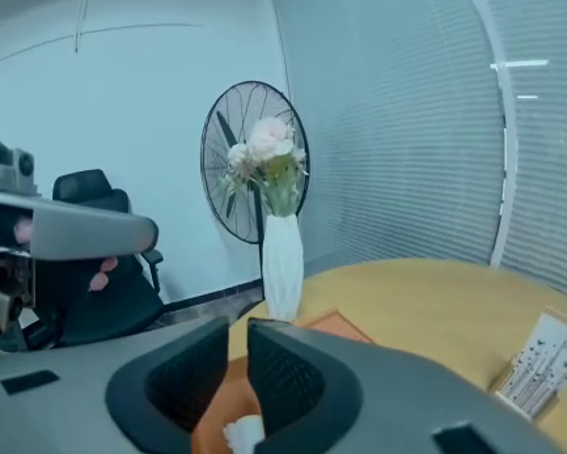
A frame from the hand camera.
1. What's the depth to the spot at pixel [181, 200]?
(1) 234.6 cm
(2) 122.4 cm
(3) 449.7 cm
(4) 862.0 cm
(2) 122.4 cm
2. Looking at this photo, is the spot at pixel [143, 179] or the spot at pixel [350, 76] farther from where the picture was taken?
(1) the spot at pixel [143, 179]
(2) the spot at pixel [350, 76]
(1) the spot at pixel [143, 179]
3. What's the depth to the spot at pixel [413, 238]?
(1) 50.6 cm
(2) 31.9 cm
(3) 80.2 cm
(4) 20.1 cm
(3) 80.2 cm
